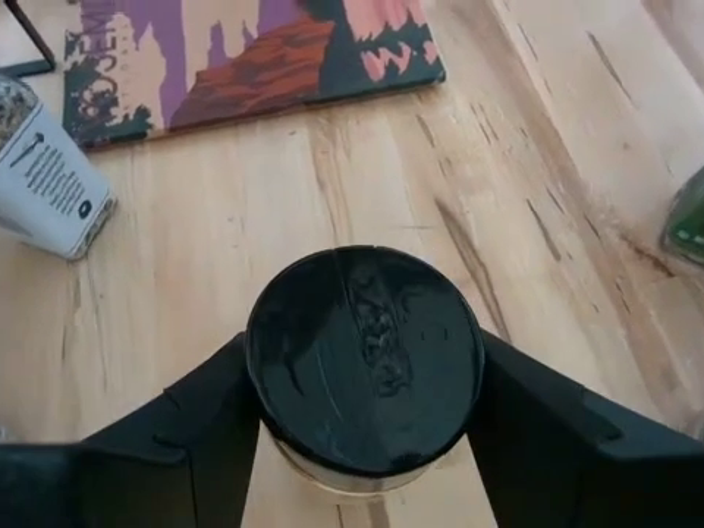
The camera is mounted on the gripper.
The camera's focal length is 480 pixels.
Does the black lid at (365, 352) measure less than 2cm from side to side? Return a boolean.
false
